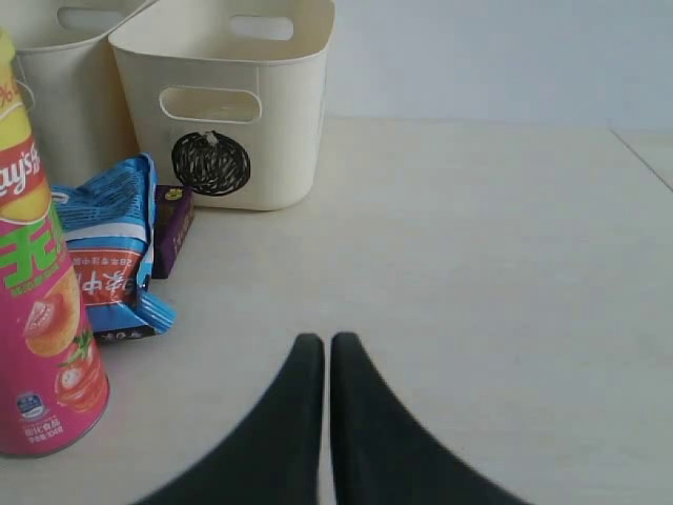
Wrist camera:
### Is it a move to the right to line the TCP up with the tall pink chip can?
no

### offset fingertips→the circle bin seen at [223, 76], gripper frame, all three axes
left by 79mm, up by 44mm, forward by 304mm

### Tell me which way, left or right, the TCP should go for the dark purple carton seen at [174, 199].
left

